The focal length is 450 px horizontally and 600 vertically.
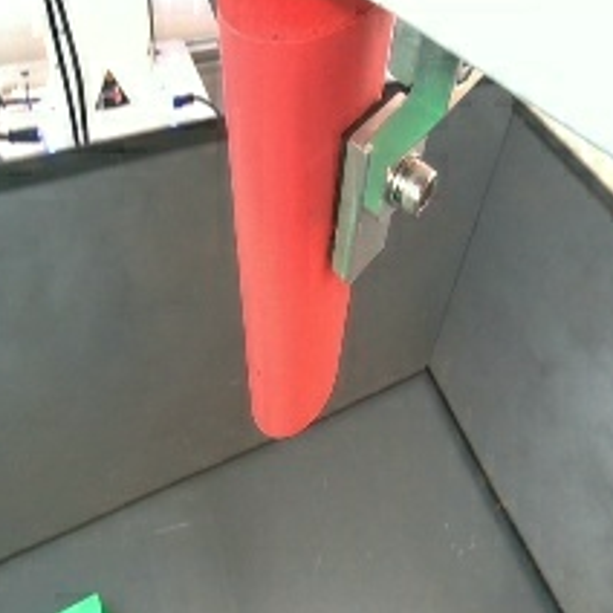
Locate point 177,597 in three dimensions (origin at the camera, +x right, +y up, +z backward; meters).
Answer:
(-0.102, -0.173, -0.355)

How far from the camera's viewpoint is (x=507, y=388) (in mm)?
443

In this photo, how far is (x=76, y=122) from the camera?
0.45m

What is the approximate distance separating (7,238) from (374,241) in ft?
0.98

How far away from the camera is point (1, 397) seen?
32.7cm

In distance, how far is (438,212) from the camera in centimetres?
47.1

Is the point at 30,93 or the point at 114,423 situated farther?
the point at 30,93

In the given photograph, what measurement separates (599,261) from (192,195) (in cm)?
36.1

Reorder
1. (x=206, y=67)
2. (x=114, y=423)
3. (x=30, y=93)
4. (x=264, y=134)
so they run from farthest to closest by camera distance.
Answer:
(x=206, y=67) → (x=30, y=93) → (x=114, y=423) → (x=264, y=134)

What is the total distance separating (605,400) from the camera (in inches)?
15.62

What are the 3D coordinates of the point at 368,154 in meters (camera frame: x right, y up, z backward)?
(0.016, 0.029, -0.114)

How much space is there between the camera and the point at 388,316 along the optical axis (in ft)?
1.52

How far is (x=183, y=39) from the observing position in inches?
30.89

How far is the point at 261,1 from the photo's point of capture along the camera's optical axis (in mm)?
103

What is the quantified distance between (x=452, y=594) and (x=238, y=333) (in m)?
0.24

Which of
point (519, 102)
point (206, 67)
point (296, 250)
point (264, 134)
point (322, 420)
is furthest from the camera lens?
point (206, 67)

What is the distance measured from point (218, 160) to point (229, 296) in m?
0.09

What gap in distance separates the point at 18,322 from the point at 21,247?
4.3 centimetres

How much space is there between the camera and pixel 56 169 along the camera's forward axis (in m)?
0.33

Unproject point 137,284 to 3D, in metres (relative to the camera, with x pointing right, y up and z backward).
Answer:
(-0.137, 0.013, -0.359)

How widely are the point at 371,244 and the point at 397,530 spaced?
1.051ft

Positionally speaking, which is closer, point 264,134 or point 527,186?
point 264,134

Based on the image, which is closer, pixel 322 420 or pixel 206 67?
pixel 322 420
